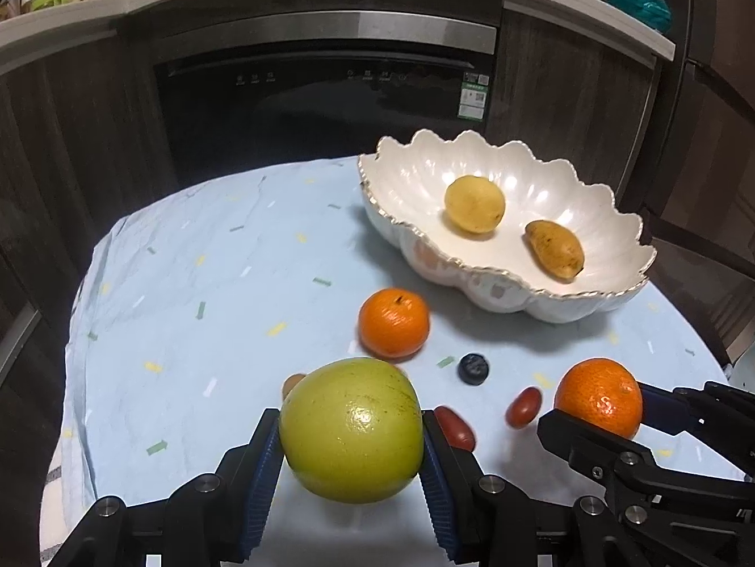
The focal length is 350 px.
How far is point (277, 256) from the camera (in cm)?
29.5
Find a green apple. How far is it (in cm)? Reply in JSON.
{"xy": [351, 424], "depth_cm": 9.1}
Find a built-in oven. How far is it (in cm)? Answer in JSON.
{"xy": [265, 90], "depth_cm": 47.8}
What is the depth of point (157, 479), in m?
0.164
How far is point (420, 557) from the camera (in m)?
0.145
